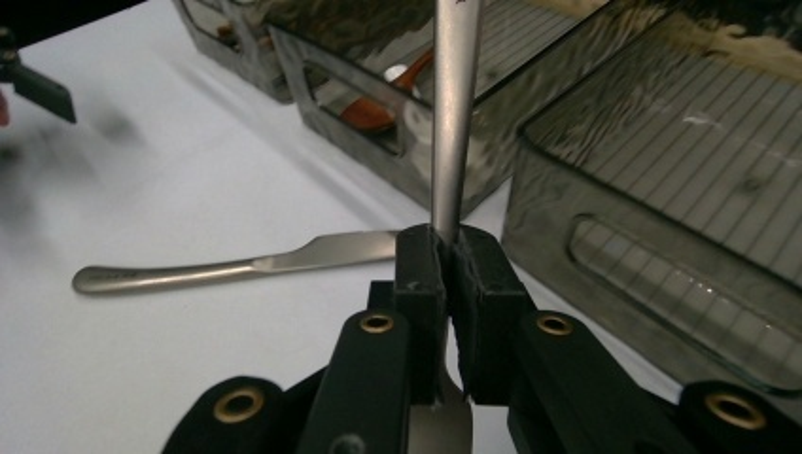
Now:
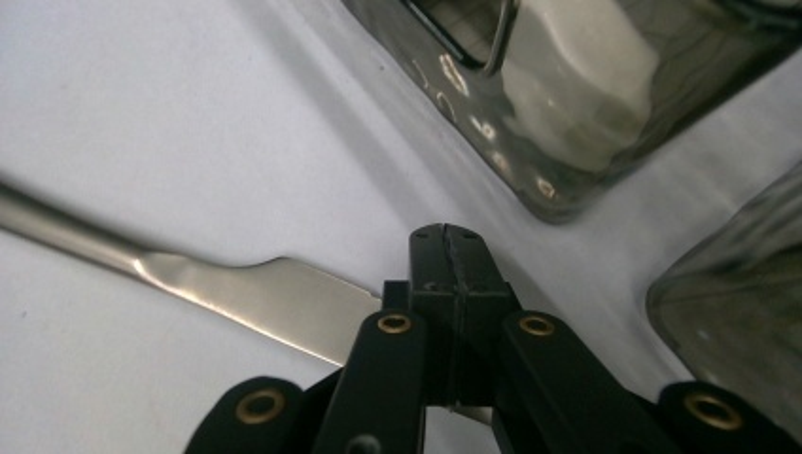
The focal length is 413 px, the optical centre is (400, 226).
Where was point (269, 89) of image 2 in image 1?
[307, 190]
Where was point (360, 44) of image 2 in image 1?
[350, 165]
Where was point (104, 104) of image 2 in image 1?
[223, 208]
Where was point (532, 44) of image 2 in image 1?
[410, 139]
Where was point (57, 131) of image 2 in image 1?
[200, 223]
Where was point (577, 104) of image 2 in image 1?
[430, 156]
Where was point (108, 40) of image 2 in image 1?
[223, 181]
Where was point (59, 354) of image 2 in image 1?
[207, 319]
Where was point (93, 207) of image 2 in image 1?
[221, 252]
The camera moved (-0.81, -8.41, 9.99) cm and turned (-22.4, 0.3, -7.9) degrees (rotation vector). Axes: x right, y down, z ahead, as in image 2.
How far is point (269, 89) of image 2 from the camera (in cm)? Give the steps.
Same point in image 1: (307, 190)
Lens distortion: small
Without the rotation = (307, 190) rotated by (22.4, -0.3, 7.9) degrees = (311, -3)
Disparity in y = -3 - 89 = -92 px
Pixels from centre = -3 - 226 = -229 px
Depth = (focal length * move down - pixels from centre * move ahead) / disparity = (413 * (-8.41) - (-229) * 9.99) / (-92) = (-3473.33 - (-2287.71)) / (-92) = -1185.62 / (-92) = 12.9 cm
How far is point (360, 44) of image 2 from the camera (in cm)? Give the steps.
Same point in image 1: (350, 165)
Lens distortion: small
Without the rotation = (350, 165) rotated by (22.4, -0.3, 7.9) degrees = (363, -28)
Disparity in y = -28 - 44 = -72 px
Pixels from centre = -28 - 226 = -254 px
Depth = (focal length * move down - pixels from centre * move ahead) / disparity = (413 * (-8.41) - (-254) * 9.99) / (-72) = (-3473.33 - (-2537.46)) / (-72) = -935.87 / (-72) = 13.0 cm
